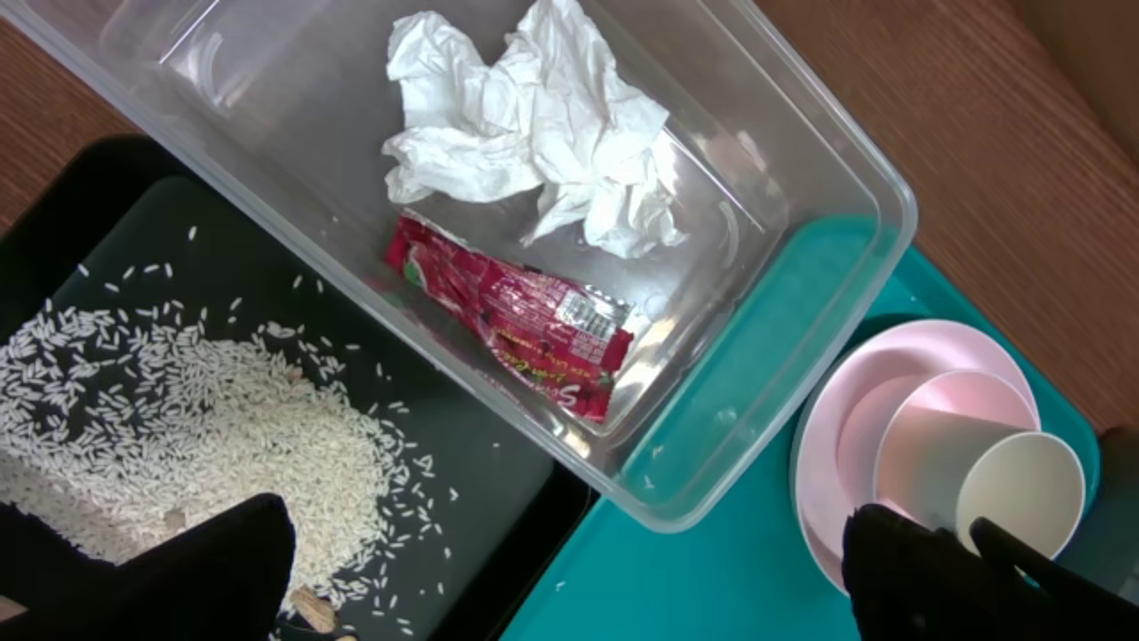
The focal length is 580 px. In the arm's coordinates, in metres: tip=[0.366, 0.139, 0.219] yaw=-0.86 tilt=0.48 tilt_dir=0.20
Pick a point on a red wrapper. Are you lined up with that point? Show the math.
Red wrapper: pixel (543, 321)
Going straight down, the gripper lands at: (486, 395)
Offset right in the image ≈ 0.037 m
Offset up in the image ≈ 0.025 m
Image right, in the arm's axes = (cos(yaw), sin(yaw)) = (cos(-0.86), sin(-0.86)) = (0.652, -0.758)
Image up, in the arm's axes = (-sin(yaw), cos(yaw)) = (0.758, 0.652)
Move = offset right × image right + offset up × image up = 0.037 × (0.652, -0.758) + 0.025 × (0.758, 0.652) = (0.043, -0.012) m
New position = tip + move = (0.366, 0.139) + (0.043, -0.012) = (0.409, 0.127) m
Length of the move = √(0.043² + (-0.012)²) = 0.045 m
Lined up (within 0.02 m)? 0.045 ≥ 0.02, so no
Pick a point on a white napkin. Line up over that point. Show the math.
White napkin: pixel (524, 123)
Going straight down, the gripper lands at: (486, 395)
Offset right in the image ≈ 0.021 m
Offset up in the image ≈ 0.116 m
Image right, in the arm's axes = (cos(yaw), sin(yaw)) = (cos(-0.86), sin(-0.86)) = (0.652, -0.758)
Image up, in the arm's axes = (-sin(yaw), cos(yaw)) = (0.758, 0.652)
Move = offset right × image right + offset up × image up = 0.021 × (0.652, -0.758) + 0.116 × (0.758, 0.652) = (0.102, 0.060) m
New position = tip + move = (0.366, 0.139) + (0.102, 0.060) = (0.468, 0.199) m
Length of the move = √(0.102² + 0.060²) = 0.118 m
Lined up before moving (within 0.02 m)? 0.118 ≥ 0.02, so no
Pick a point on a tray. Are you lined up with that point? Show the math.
Tray: pixel (721, 581)
Going straight down, the gripper lands at: (486, 395)
Offset right in the image ≈ 0.153 m
Offset up in the image ≈ -0.136 m
Image right, in the arm's axes = (cos(yaw), sin(yaw)) = (cos(-0.86), sin(-0.86)) = (0.652, -0.758)
Image up, in the arm's axes = (-sin(yaw), cos(yaw)) = (0.758, 0.652)
Move = offset right × image right + offset up × image up = 0.153 × (0.652, -0.758) + (-0.136) × (0.758, 0.652) = (-0.003, -0.205) m
New position = tip + move = (0.366, 0.139) + (-0.003, -0.205) = (0.363, -0.066) m
Length of the move = √((-0.003)² + (-0.205)²) = 0.205 m
Lined up (within 0.02 m)? 0.205 ≥ 0.02, so no
